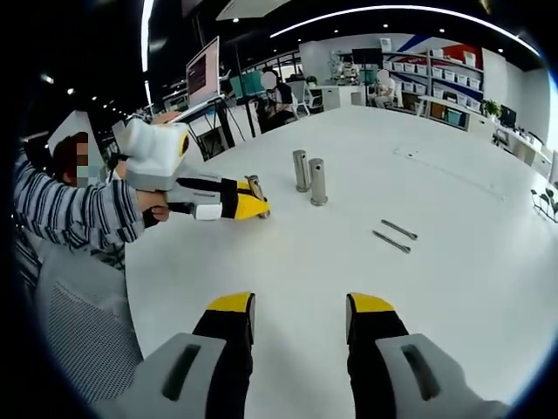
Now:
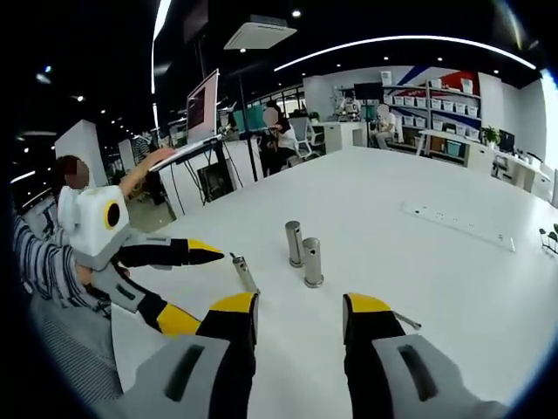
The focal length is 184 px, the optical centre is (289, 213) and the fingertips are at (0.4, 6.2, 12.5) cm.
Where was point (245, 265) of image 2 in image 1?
[258, 182]
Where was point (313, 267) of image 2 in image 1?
[318, 183]
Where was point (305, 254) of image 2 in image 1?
[310, 177]
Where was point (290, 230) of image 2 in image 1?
[297, 156]
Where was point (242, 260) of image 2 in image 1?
[256, 178]
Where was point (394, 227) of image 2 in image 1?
[391, 165]
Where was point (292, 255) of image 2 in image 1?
[299, 182]
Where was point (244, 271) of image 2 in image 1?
[257, 186]
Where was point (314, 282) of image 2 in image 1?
[319, 200]
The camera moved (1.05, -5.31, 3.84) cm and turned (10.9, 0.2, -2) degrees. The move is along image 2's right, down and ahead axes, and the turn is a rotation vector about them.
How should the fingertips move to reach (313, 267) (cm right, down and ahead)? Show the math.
Same point in image 1: (318, 183)
Lens distortion: small
Corrected for the turn = (318, 183) rotated by (-10.9, -0.2, 2) degrees = (317, 219)
Parallax in y = 219 − 267 = -48 px
Pixels from centre = 219 − 213 = 6 px
Depth = (focal length × move down − pixels from centre × move ahead) ÷ parallax = (184 × (-5.31) − 6 × 3.84) ÷ (-48) = (-977.04 − 23.04) ÷ (-48) = -1000.08 ÷ (-48) = 20.8 cm
Right of the camera ≈ 2.7 cm
Down from the camera ≈ 6.3 cm
From the fingertips = (right, down, depth) − fingertips = (2.7, 6.3, 20.8) − (0.4, 6.2, 12.5) = (2.3, 0.1, 8.3) cm
Would closing now pinch that exact spot? no
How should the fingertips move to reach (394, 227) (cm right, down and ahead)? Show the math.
Same point in image 1: (391, 165)
Lens distortion: too large to triangulate
Depth ≈ 29.6 cm
Right of the camera ≈ 19.0 cm
Down from the camera ≈ 2.5 cm
From the fingertips = (right, down, depth) − fingertips = (19.0, 2.5, 29.6) − (0.4, 6.2, 12.5) = (18.6, -3.7, 17.1) cm
Would closing now pinch that exact spot? no
